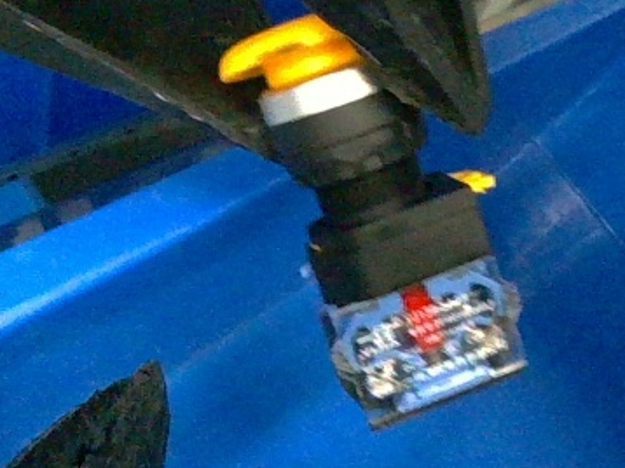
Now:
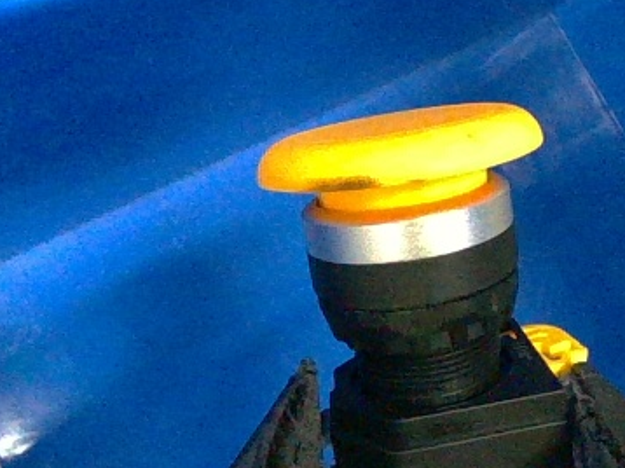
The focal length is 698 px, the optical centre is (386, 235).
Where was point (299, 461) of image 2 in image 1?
on the gripper
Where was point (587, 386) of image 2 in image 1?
on the gripper
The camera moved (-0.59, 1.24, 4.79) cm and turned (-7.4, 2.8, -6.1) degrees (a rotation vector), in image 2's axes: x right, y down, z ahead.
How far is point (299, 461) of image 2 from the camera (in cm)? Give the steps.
In image 1: it moves with the camera, so can't triangulate
Depth ≈ 7.9 cm
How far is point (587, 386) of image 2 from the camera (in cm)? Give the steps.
In image 1: it moves with the camera, so can't triangulate
Depth ≈ 8.8 cm
